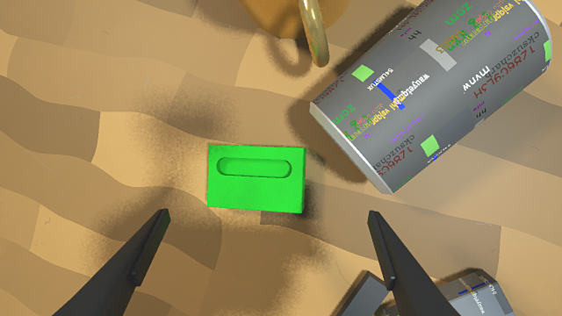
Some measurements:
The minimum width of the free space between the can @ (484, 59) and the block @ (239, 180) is 18 mm.
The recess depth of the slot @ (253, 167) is 7 mm.
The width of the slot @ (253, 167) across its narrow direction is 13 mm.
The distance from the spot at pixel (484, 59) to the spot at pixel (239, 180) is 159 mm.
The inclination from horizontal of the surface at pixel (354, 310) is 0 degrees.
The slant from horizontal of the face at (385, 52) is 47 degrees.
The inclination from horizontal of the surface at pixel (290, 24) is 88 degrees.
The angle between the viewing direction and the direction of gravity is 10 degrees.
